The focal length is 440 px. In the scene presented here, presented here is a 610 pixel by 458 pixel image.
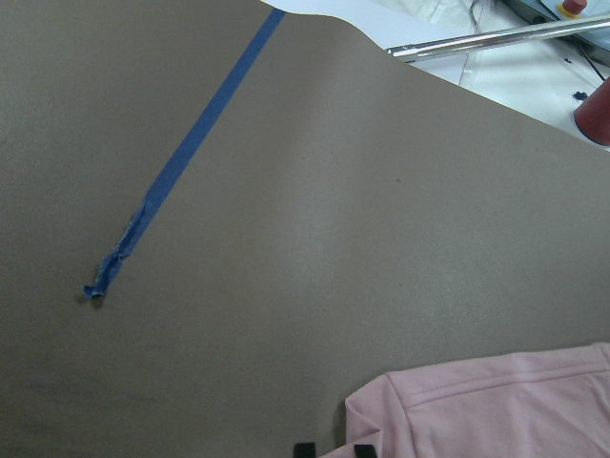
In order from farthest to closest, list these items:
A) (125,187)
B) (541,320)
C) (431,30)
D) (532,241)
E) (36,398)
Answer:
(431,30), (532,241), (541,320), (125,187), (36,398)

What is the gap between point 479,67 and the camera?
54.6cm

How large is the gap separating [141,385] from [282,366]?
6.0 cm

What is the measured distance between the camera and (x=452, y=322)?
23.4 centimetres

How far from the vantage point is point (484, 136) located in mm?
320

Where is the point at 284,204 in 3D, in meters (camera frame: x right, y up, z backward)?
(-0.012, 0.015, -0.246)

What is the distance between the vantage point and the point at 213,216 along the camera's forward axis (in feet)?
0.760

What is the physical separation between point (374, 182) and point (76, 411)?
19.2cm

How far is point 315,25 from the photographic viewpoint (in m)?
0.339

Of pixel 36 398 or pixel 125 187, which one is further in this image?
pixel 125 187

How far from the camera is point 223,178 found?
0.245 metres

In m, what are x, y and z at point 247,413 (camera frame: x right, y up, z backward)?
(-0.024, -0.076, -0.186)

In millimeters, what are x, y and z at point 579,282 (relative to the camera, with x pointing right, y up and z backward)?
(168, -31, -270)

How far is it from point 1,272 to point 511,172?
0.996 feet

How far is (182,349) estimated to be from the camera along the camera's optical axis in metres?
0.193

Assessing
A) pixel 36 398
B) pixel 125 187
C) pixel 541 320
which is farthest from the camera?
pixel 541 320

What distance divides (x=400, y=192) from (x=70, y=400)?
0.202 metres

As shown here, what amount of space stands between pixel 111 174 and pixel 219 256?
7.2cm

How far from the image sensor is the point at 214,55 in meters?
0.295

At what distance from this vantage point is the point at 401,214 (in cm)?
26.3

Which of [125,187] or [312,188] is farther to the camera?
[312,188]

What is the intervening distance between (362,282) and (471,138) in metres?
0.152

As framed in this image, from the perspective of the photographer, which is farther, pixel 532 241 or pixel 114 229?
pixel 532 241
